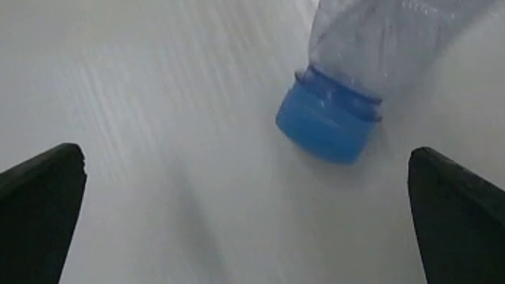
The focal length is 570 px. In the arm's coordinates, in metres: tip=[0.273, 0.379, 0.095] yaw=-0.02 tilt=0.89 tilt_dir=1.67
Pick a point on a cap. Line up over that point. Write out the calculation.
Cap: at (328, 120)
Spot straight below the gripper: (280, 137)
Offset right in the image: about 0.021 m
Offset up in the image: about 0.008 m
Image right, in the arm's axes = (cos(yaw), sin(yaw)) = (cos(-0.02), sin(-0.02)) = (1.000, -0.020)
Image up, in the arm's axes = (-sin(yaw), cos(yaw)) = (0.020, 1.000)
Move = offset right * image right + offset up * image up = 0.021 * (1.000, -0.020) + 0.008 * (0.020, 1.000) = (0.021, 0.008) m
Goal = tip + move = (0.273, 0.379) + (0.021, 0.008) = (0.294, 0.387) m
Length of the move = sqrt(0.021^2 + 0.008^2) = 0.022 m
Lined up to begin with (within 0.02 m)? 0.022 >= 0.02, so no
